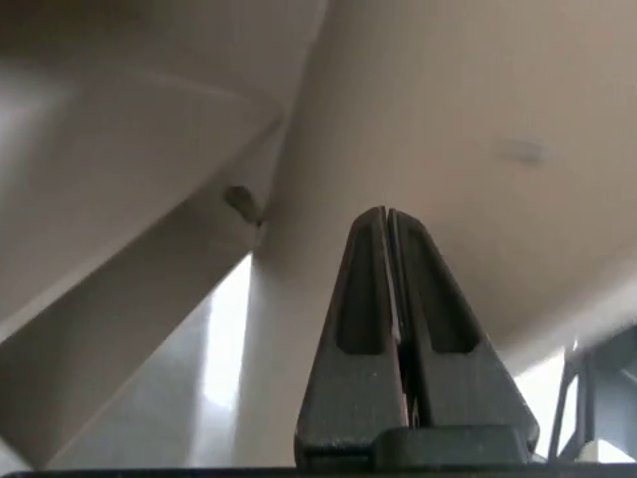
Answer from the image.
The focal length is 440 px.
What's the distance to the spot at x=56, y=247 from the camera position?
Roughly 0.320 m
distance camera the spot at x=179, y=69
Roughly 0.484 m
Distance of the spot at x=60, y=80 from camera < 0.6 m? Reply YES or NO.
YES
What's the depth to the spot at x=161, y=108?
Roughly 0.440 m
depth of the spot at x=93, y=311
Roughly 0.565 m
Taking the spot at x=189, y=64 as the closer one, how much farther is the spot at x=177, y=347?
Roughly 0.204 m
Now find how far the spot at x=179, y=69 is from the spot at x=93, y=311.
Roughly 0.315 m
